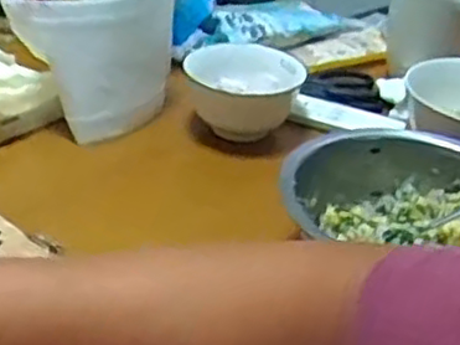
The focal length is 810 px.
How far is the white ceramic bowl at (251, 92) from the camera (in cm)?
74.0
